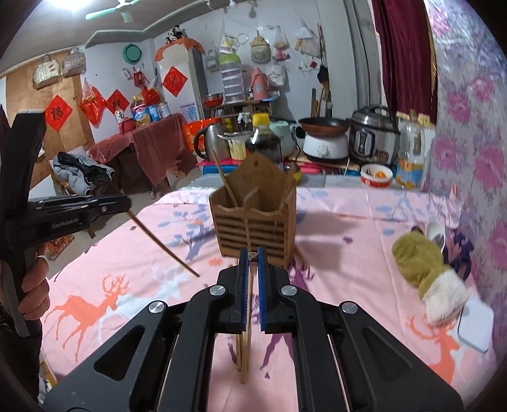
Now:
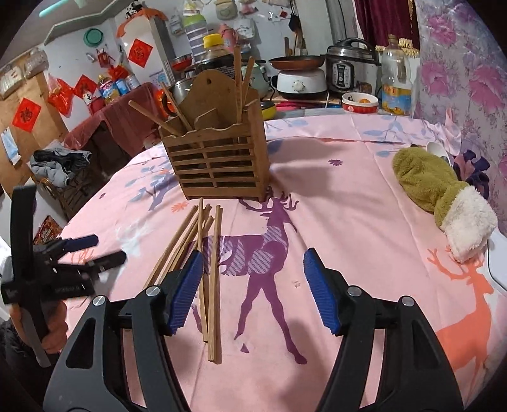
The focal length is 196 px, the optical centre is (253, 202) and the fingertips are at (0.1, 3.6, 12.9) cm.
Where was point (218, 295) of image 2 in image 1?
[250, 339]
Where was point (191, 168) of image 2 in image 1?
[232, 235]
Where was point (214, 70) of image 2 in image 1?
[261, 155]
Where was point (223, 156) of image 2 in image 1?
[262, 232]
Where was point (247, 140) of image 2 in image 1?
[284, 225]
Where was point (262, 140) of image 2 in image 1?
[293, 222]
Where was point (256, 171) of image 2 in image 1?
[286, 247]
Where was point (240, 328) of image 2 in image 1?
[265, 362]
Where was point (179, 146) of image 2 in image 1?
[226, 216]
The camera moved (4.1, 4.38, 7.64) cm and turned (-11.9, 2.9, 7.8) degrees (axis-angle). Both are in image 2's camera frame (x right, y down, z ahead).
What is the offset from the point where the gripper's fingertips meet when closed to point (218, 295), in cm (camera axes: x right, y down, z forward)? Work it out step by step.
Match in image 1: (250, 339)
Lens distortion: too large to triangulate
Estimated depth ~ 18.2 cm
Right of the camera ~ -3.6 cm
Down from the camera ~ 9.5 cm
From the fingertips = (right, down, depth) - fingertips = (-3.6, 9.5, 18.2) - (0.1, 3.6, 12.9) = (-3.7, 5.9, 5.3) cm
Between the fingers? no
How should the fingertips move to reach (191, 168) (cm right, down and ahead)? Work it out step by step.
Match in image 1: (232, 235)
Lens distortion: too large to triangulate
Estimated depth ~ 28.8 cm
Right of the camera ~ -9.6 cm
Down from the camera ~ -5.3 cm
From the fingertips = (right, down, depth) - fingertips = (-9.6, -5.3, 28.8) - (0.1, 3.6, 12.9) = (-9.7, -8.9, 15.9) cm
Between the fingers? no
